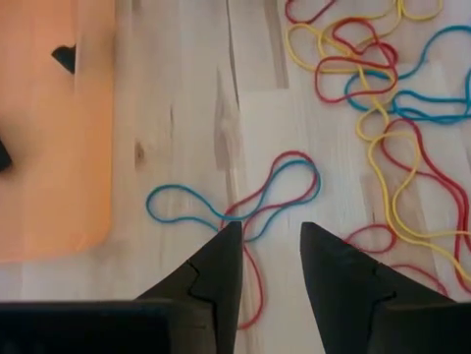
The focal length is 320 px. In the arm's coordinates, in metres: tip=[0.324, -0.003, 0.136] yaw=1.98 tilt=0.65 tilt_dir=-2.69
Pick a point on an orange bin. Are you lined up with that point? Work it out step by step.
Orange bin: at (30, 214)
Where the gripper would land, going straight down: (264, 258)
Error right in the picture ~ -0.180 m
Error up in the picture ~ 0.033 m
Picture right, in the arm's axes = (cos(yaw), sin(yaw)) = (cos(1.98), sin(1.98)) = (-0.398, 0.917)
Picture up, in the arm's axes = (-sin(yaw), cos(yaw)) = (-0.917, -0.398)
Move = error right * picture right + error up * picture up = -0.180 * (-0.398, 0.917) + 0.033 * (-0.917, -0.398) = (0.041, -0.178) m
Goal = tip + move = (0.324, -0.003) + (0.041, -0.178) = (0.365, -0.181) m
Distance to move = sqrt(0.041**2 + (-0.178)**2) = 0.183 m
Lined up (within 0.02 m)? 0.183 >= 0.02, so no
